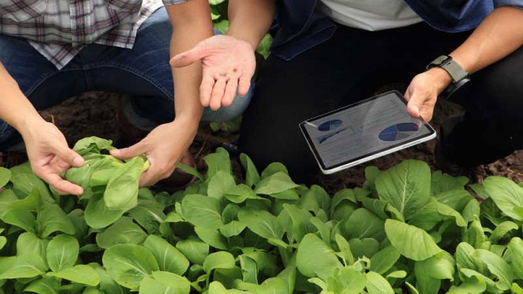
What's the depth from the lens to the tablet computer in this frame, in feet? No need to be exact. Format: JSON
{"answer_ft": 5}
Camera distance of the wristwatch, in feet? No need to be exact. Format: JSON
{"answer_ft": 5}
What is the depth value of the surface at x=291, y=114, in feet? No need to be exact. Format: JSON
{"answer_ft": 5}
